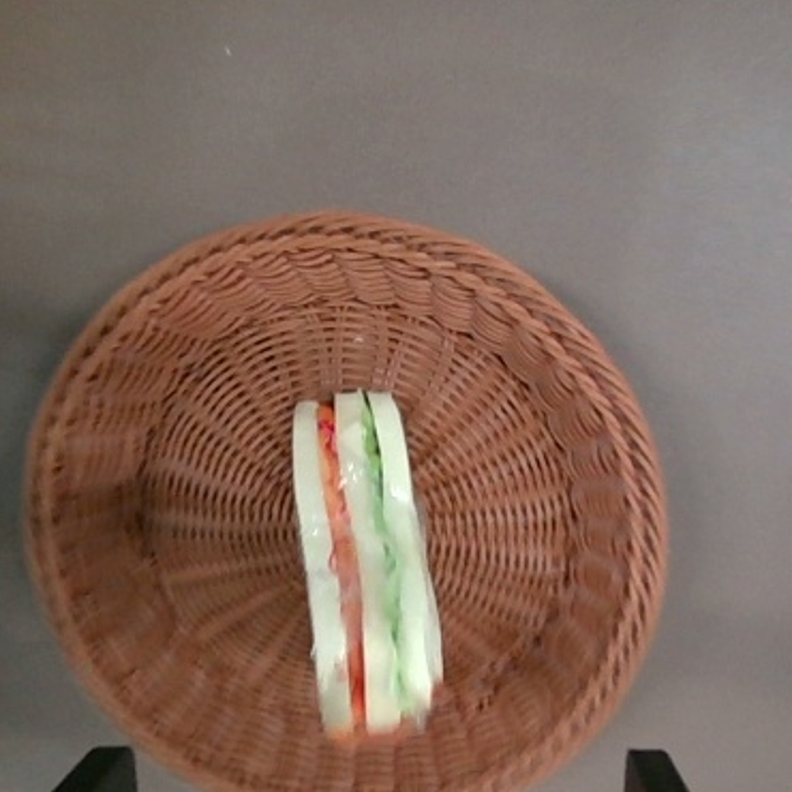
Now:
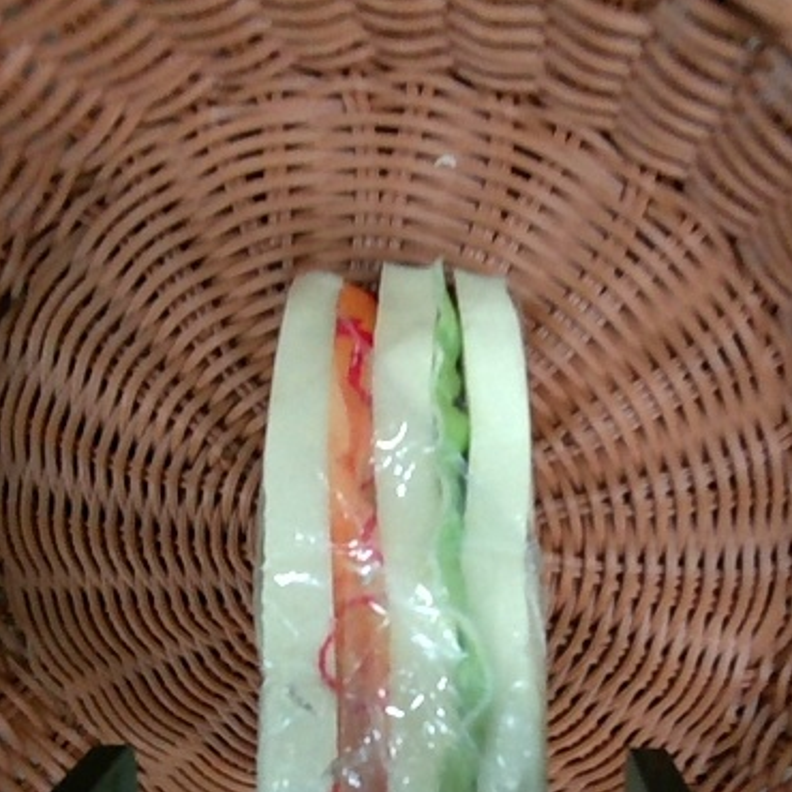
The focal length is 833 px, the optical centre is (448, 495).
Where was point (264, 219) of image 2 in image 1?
[277, 378]
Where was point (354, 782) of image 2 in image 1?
[347, 606]
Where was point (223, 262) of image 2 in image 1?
[260, 400]
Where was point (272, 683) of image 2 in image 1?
[310, 576]
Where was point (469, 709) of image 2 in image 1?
[391, 571]
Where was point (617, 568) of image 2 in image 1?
[472, 521]
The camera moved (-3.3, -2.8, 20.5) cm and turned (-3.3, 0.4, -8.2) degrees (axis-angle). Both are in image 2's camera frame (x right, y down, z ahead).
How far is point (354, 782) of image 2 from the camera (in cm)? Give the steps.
Match in image 1: (347, 606)
Lens distortion: small
Corrected for the turn = (347, 606) rotated by (3.3, -0.4, 8.2) degrees = (330, 542)
Disparity in y = 542 - 782 = -240 px
Pixels from centre = 542 - 495 = 47 px
Depth = (focal length * move down - pixels from centre * move ahead) / disparity = (833 * (-2.8) - 47 * 20.5) / (-240) = (-2332.4 - 963.5) / (-240) = -3295.9 / (-240) = 13.7 cm
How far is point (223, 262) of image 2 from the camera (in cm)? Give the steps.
Match in image 1: (260, 400)
Lens distortion: small
Corrected for the turn = (260, 400) rotated by (3.3, -0.4, 8.2) degrees = (271, 324)
Disparity in y = 324 - 262 = 62 px
Pixels from centre = 324 - 495 = -171 px
Depth = (focal length * move down - pixels from centre * move ahead) / disparity = (833 * (-2.8) - (-171) * 20.5) / 62 = (-2332.4 - (-3505.5)) / 62 = 1173.1 / 62 = 18.9 cm
